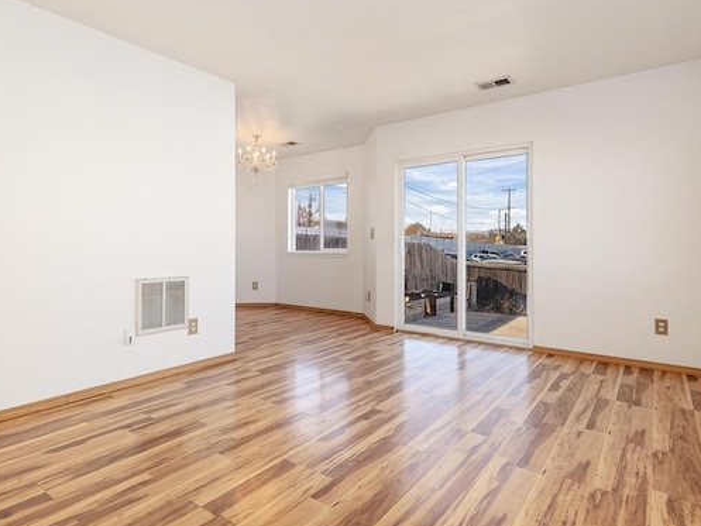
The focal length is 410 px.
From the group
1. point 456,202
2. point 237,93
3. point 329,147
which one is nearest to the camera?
point 237,93

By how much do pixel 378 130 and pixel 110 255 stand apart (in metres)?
3.56

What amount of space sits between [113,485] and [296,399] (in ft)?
4.05

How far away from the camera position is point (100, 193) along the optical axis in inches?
114

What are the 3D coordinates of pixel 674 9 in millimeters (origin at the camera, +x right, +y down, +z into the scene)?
(2082, -1634, 2630)

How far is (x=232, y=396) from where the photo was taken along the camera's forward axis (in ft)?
9.46

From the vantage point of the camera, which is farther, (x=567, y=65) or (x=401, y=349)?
(x=401, y=349)

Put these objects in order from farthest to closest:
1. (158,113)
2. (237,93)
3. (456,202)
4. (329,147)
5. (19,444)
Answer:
(329,147) → (456,202) → (237,93) → (158,113) → (19,444)

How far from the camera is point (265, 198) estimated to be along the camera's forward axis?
7.26m

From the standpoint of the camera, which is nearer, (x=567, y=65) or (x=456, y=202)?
(x=567, y=65)

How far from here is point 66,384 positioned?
2737 mm

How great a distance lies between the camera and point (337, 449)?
7.05 ft

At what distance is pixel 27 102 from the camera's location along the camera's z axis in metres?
2.52

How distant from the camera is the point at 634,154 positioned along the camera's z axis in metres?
3.66

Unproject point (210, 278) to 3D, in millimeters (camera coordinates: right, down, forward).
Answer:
(-1251, 134, 3663)

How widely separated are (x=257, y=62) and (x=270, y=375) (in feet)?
8.48

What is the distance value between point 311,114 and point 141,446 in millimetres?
3788

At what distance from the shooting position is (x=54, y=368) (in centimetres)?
268

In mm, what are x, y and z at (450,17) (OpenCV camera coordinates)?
(661, -1627, 2682)

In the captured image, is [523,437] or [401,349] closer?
[523,437]

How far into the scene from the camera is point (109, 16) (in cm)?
265

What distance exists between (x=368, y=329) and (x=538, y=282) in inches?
84.6

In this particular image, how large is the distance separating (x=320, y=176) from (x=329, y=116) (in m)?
1.91
